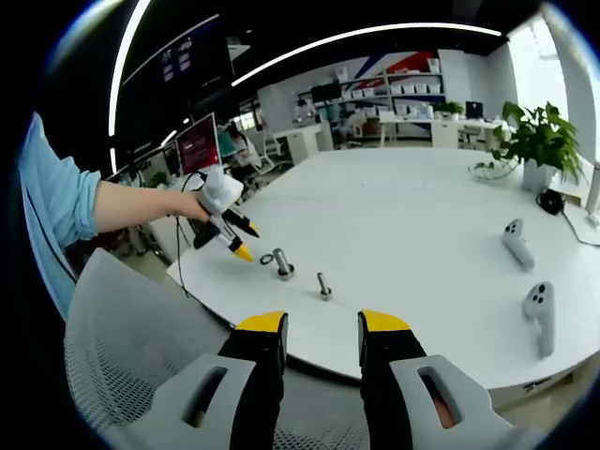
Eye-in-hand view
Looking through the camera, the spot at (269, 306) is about 34.1 cm away.
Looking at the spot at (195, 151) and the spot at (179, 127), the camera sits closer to the spot at (195, 151).
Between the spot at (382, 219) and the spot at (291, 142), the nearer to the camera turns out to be the spot at (382, 219).
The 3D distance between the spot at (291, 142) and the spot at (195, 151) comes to 314.2 cm.
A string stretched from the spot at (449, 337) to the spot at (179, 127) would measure 656.3 cm.
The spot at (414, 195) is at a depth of 55.1 cm.
